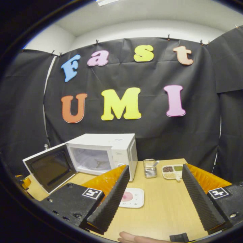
I'd like to know which is nearer the camera: the point at (182, 159) or the point at (132, 196).
The point at (132, 196).

Quick one: depth of the point at (114, 98) in inches?
36.9 inches.

What's the straight distance from the point at (182, 159) over to the point at (132, 196) in inches?
21.4 inches.

What depth does the camera see the point at (195, 96) at in inches?
29.5 inches.

